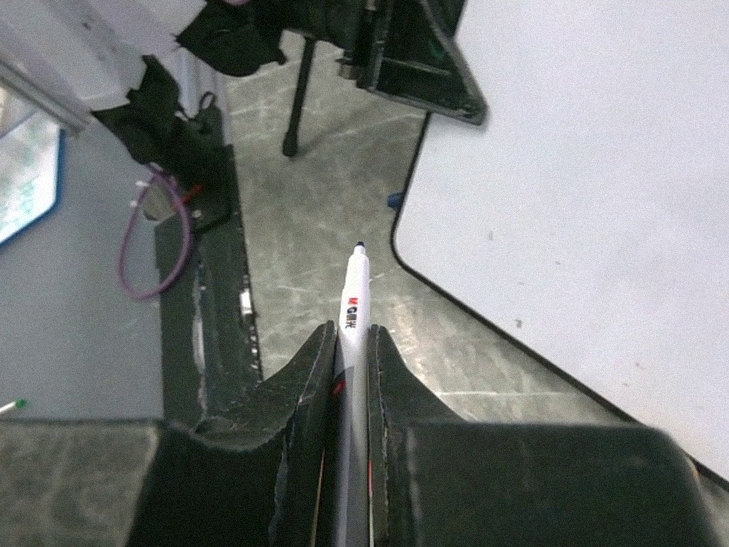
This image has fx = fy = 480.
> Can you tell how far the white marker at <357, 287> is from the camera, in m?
0.160
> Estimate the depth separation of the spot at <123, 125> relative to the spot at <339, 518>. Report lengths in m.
0.399
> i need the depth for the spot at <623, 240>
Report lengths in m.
0.270
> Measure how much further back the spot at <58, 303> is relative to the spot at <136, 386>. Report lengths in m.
0.130
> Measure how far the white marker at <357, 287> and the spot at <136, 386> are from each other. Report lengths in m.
0.443
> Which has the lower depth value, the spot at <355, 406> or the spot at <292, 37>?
spot at <355, 406>
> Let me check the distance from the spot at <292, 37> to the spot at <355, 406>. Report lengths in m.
0.650
